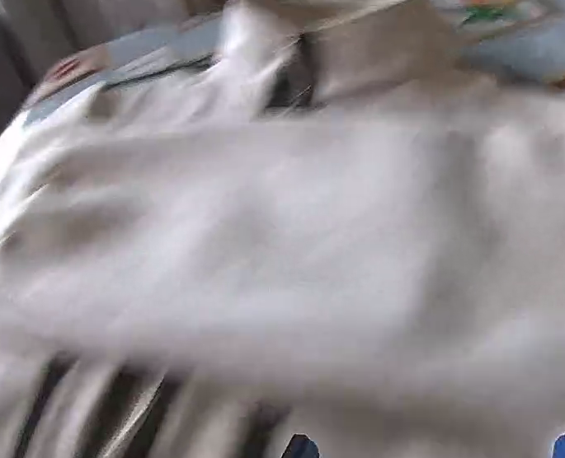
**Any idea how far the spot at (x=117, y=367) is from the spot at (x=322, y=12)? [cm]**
Measured in 3D, the distance from the spot at (x=117, y=367) to the spot at (x=322, y=12) is 26.9 cm.

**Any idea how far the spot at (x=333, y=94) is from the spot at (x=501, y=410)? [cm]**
Measured in 3D, the distance from the spot at (x=333, y=94) to the spot at (x=501, y=410) is 24.9 cm.

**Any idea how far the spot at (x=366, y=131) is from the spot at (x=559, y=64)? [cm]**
Measured in 3D, the distance from the spot at (x=366, y=131) to the spot at (x=559, y=64) is 17.3 cm.

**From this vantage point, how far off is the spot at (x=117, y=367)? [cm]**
Seen from the camera, the spot at (x=117, y=367) lies at a depth of 23.4 cm.

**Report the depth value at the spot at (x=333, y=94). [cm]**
Looking through the camera, the spot at (x=333, y=94) is about 34.8 cm away.

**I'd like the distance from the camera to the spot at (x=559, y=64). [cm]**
From the viewpoint of this photo, the spot at (x=559, y=64) is 32.6 cm away.

